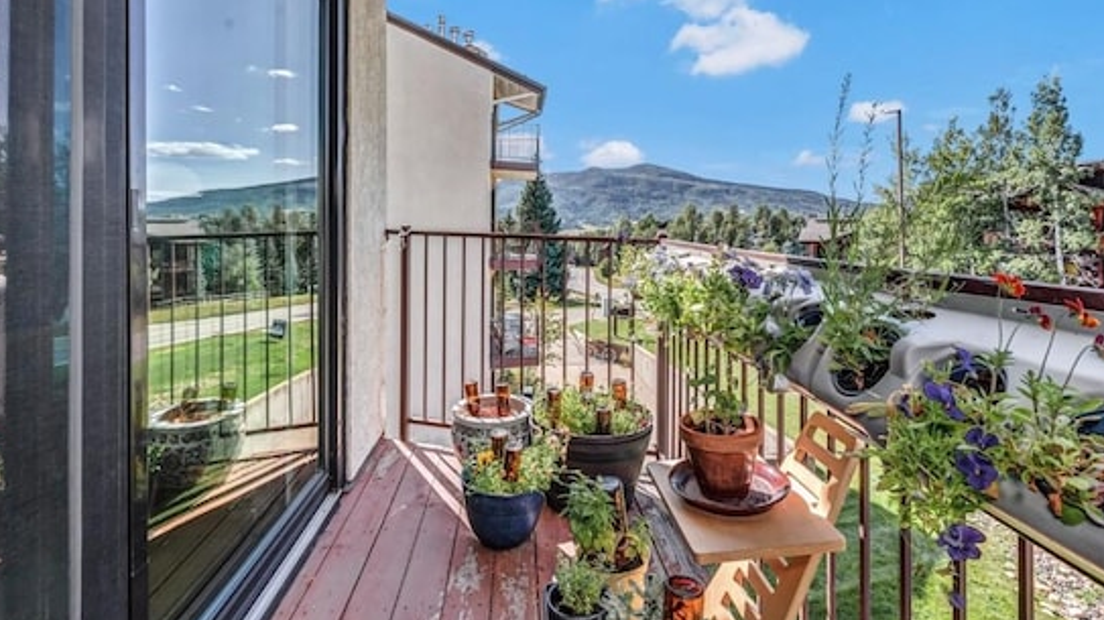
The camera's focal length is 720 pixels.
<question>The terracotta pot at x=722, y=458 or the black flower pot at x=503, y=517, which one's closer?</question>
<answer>The terracotta pot.</answer>
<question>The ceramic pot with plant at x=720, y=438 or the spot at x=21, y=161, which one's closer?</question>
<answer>The spot at x=21, y=161.</answer>
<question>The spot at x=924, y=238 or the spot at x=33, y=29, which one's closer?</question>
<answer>The spot at x=33, y=29.</answer>
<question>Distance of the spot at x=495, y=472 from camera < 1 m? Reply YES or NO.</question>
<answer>NO.</answer>
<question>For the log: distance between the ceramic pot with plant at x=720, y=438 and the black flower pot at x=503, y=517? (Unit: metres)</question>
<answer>About 0.96 m.</answer>
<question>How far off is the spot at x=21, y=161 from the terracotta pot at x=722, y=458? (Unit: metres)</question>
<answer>About 1.53 m.</answer>
